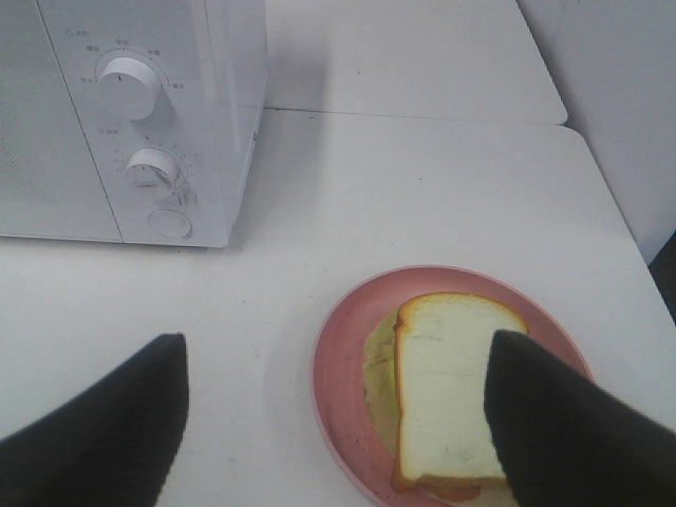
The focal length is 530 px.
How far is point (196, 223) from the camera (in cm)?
45.3
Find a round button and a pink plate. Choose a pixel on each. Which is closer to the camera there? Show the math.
Round button: at (130, 87), depth ≈ 33.8 cm
Pink plate: at (353, 443), depth ≈ 37.5 cm
Compare the depths: 33.8 < 37.5
Closer to the camera: round button
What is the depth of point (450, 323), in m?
0.392
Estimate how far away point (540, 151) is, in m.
0.627
